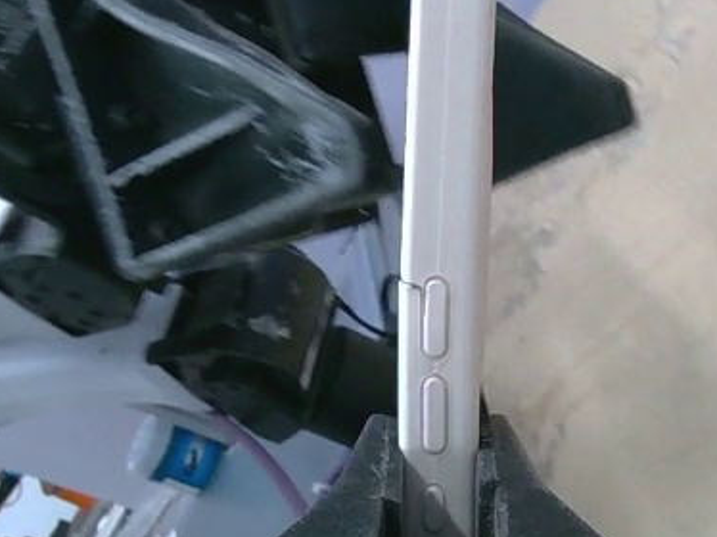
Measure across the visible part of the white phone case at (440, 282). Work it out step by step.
Physical size ≈ 1.1 cm
Opposite edges: (404, 281), (484, 284)
Apparent size = √((484 − 404)² + (284 − 281)²) = 80 px
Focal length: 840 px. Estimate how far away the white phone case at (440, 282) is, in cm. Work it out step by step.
Distance = focal length × physical size ÷ apparent size = 840 × 1.1 ÷ 80 = 11.6 cm
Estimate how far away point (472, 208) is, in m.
0.12
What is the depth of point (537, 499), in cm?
10.2
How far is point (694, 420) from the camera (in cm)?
30.8
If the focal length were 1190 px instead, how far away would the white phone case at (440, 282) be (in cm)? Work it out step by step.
Distance = focal length × physical size ÷ apparent size = 1190 × 1.1 ÷ 80 = 16.4 cm
